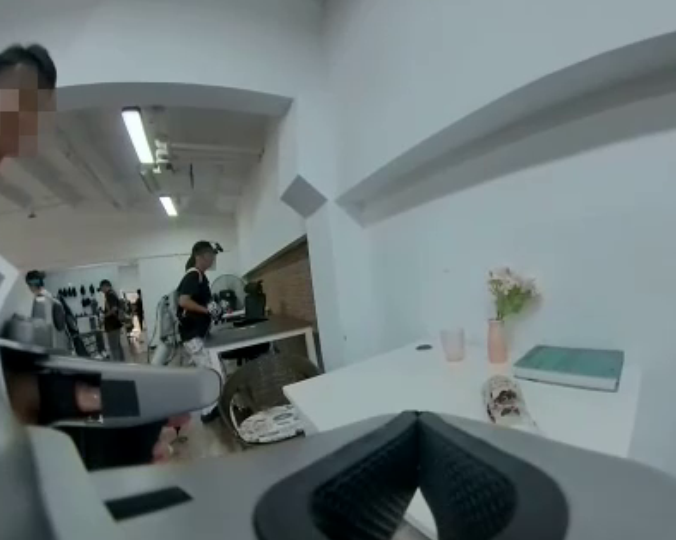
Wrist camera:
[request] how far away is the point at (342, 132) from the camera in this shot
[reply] 52.2 in
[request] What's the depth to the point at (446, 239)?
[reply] 36.2 in
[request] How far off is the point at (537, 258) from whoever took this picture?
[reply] 23.1 in
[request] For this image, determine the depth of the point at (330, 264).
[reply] 58.2 in
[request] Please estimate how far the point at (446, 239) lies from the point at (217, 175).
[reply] 202.9 in
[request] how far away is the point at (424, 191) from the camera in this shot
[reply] 40.0 in
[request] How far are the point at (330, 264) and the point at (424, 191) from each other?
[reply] 26.8 in
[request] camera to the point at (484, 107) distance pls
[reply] 22.2 in
